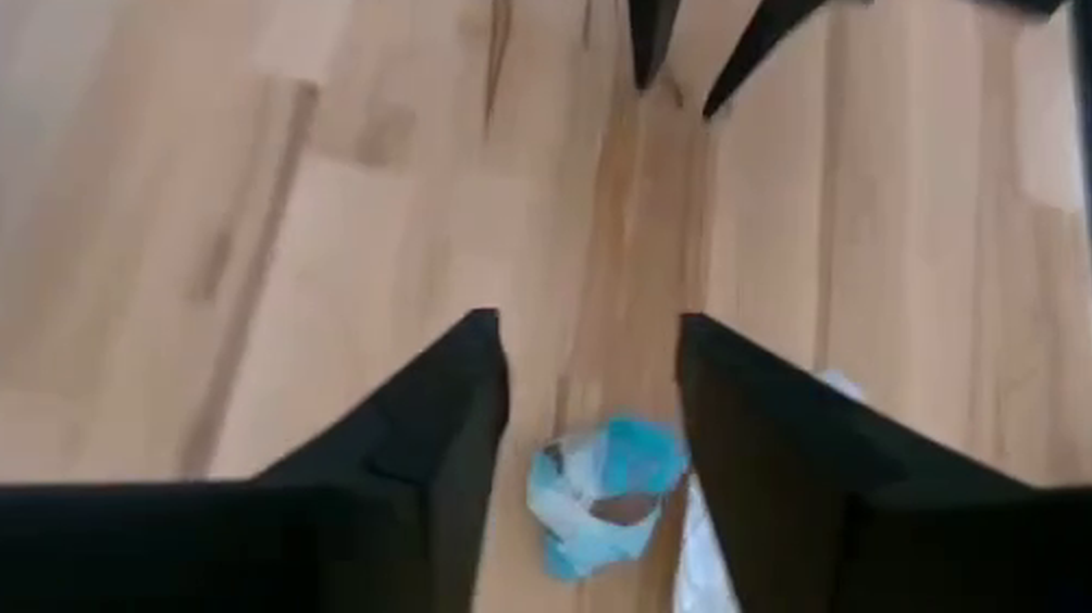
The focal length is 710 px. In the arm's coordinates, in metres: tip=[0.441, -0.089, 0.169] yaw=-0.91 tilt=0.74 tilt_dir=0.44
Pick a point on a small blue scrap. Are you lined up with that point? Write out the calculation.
Small blue scrap: pixel (607, 481)
Going straight down, the gripper lands at: (474, 439)
Gap right in the image ≈ 0.041 m
Gap up in the image ≈ -0.016 m
Image right, in the arm's axes = (cos(yaw), sin(yaw)) = (cos(-0.91), sin(-0.91)) = (0.614, -0.790)
Image up, in the arm's axes = (-sin(yaw), cos(yaw)) = (0.790, 0.614)
Move = gap right × image right + gap up × image up = 0.041 × (0.614, -0.790) + (-0.016) × (0.790, 0.614) = (0.013, -0.042) m
New position = tip + move = (0.441, -0.089) + (0.013, -0.042) = (0.454, -0.131) m
Length of the move = √(0.013² + (-0.042)²) = 0.044 m
Lined up (within 0.02 m)? 0.044 ≥ 0.02, so no
